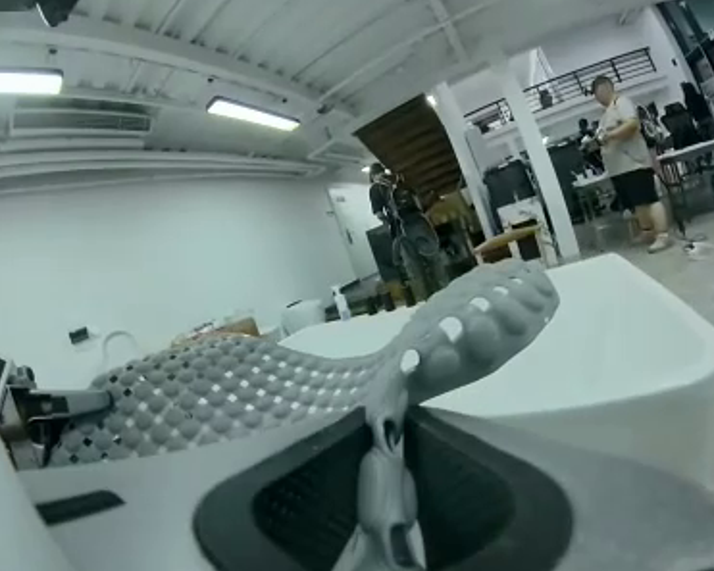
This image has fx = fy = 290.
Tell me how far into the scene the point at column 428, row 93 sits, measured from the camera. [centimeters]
364.0 centimeters
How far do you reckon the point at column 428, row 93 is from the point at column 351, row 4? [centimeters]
216.9 centimeters
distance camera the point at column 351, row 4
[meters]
1.835 meters
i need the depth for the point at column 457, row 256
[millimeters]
3459 millimeters
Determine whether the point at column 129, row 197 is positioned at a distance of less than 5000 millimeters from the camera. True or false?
true
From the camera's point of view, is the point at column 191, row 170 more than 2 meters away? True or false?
true
